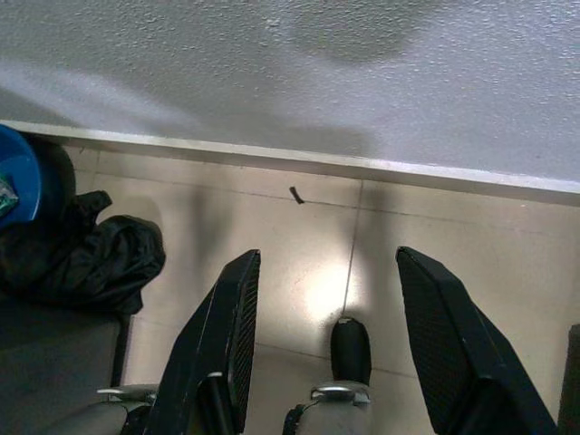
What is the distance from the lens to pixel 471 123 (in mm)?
393

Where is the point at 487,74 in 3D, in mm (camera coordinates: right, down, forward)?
(156, -110, 290)

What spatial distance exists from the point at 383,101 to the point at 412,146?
14.5 cm

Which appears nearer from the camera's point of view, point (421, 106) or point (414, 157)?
point (421, 106)

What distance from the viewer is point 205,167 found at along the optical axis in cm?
75.6

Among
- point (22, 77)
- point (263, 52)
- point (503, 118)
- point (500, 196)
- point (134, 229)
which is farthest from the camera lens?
point (134, 229)

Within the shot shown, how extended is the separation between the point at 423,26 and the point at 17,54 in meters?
0.416

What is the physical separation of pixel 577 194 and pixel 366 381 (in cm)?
44.7

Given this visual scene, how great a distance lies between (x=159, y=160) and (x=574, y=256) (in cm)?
80.1

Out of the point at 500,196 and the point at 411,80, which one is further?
the point at 500,196

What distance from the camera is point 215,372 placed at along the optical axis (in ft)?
0.228

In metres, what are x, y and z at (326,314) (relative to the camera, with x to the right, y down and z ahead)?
(0.068, 0.191, 0.687)

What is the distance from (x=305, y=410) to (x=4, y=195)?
821mm

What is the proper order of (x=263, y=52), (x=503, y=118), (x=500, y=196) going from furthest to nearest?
(x=500, y=196), (x=503, y=118), (x=263, y=52)

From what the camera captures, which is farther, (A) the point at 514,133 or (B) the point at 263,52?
(A) the point at 514,133

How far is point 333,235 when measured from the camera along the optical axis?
699mm

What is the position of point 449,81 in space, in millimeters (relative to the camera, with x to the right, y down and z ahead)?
(136, -112, 311)

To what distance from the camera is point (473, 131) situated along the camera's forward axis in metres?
0.415

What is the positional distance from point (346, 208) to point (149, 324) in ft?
1.521

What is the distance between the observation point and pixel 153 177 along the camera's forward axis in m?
0.776

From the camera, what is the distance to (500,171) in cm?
54.3

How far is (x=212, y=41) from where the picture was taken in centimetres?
30.2

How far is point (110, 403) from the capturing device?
38.0cm
